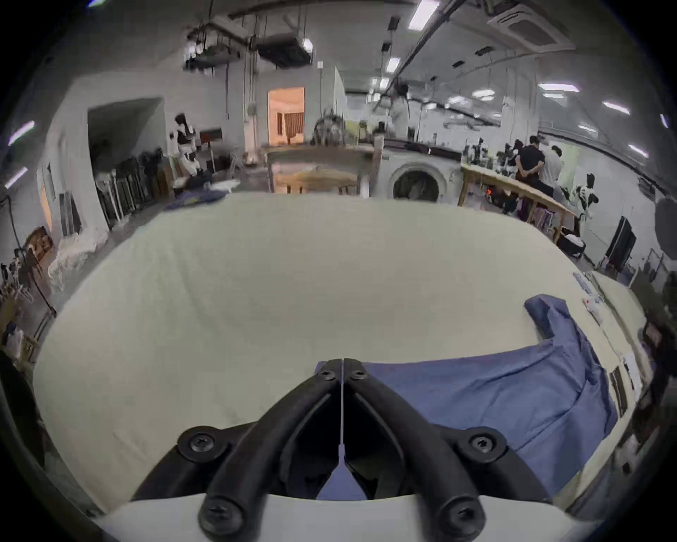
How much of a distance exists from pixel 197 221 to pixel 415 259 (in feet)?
2.254

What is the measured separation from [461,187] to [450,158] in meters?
0.279

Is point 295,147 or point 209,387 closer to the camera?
point 209,387

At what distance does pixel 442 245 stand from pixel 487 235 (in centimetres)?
28.4

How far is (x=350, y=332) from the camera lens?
29.5 cm

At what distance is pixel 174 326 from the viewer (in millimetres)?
256

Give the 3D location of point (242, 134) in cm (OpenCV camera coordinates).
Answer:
(-267.3, -378.5, 432.2)

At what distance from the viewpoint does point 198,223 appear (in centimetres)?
55.6

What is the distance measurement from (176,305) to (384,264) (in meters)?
0.436

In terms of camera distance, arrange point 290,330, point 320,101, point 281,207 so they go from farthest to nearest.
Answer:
point 320,101
point 281,207
point 290,330

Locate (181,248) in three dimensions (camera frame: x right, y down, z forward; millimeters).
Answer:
(-423, -61, 432)

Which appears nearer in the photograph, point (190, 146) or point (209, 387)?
point (209, 387)

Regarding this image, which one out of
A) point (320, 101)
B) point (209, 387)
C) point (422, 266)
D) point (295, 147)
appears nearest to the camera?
point (209, 387)

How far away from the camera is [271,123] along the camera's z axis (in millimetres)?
5043

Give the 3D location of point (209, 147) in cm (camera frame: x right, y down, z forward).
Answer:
(-320.8, -309.3, 370.6)

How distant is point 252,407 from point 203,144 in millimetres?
5667

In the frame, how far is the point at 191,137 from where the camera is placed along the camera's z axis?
229.4 cm

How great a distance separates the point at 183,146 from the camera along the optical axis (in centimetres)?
223.9

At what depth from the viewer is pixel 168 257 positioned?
400 millimetres

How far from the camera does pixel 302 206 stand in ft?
2.317

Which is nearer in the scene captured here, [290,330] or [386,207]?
[290,330]

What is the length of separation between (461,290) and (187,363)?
1.698ft

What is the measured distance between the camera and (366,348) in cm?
27.6
